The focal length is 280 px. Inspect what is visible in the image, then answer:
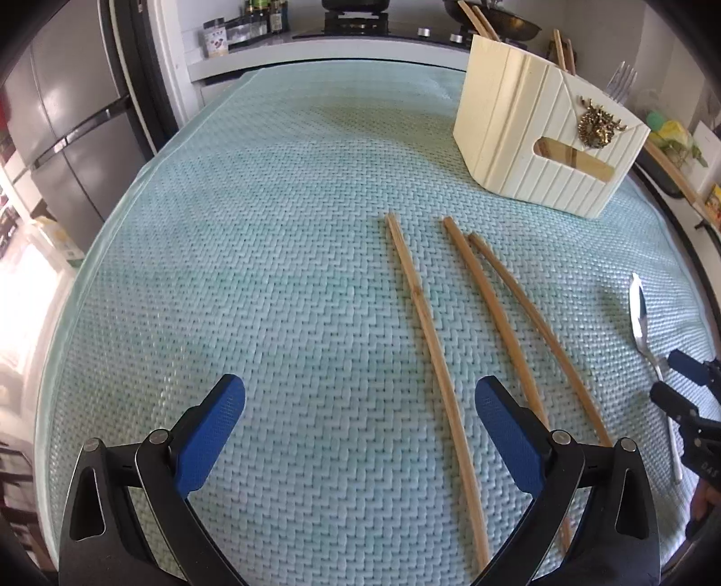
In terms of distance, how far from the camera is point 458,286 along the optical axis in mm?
155

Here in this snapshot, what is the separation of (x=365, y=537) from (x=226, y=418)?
0.260ft

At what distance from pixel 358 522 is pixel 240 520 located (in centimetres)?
5.4

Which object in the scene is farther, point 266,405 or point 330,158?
point 330,158

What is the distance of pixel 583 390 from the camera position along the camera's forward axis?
11.6 cm

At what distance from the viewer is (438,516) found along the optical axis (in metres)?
0.093

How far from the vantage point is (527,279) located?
0.160 m

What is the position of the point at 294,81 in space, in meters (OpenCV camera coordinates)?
(-0.107, -0.368, 0.357)

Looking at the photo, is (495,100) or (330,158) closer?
(495,100)

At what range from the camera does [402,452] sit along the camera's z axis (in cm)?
11.0

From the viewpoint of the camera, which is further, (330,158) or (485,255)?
(330,158)

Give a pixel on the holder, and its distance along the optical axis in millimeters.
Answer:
[541,144], 153 millimeters

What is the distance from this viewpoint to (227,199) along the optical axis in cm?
19.4

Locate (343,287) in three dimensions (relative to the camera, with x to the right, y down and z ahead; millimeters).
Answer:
(-8, -6, 153)

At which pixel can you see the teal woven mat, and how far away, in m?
(271, 253), 0.166 m

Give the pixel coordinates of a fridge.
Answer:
(68, 113)

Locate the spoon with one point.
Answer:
[639,311]

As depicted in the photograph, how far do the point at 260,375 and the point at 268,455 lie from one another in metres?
0.040

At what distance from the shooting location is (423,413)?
0.391ft

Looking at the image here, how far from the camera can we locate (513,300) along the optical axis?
0.494 ft

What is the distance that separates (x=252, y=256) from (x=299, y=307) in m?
0.050
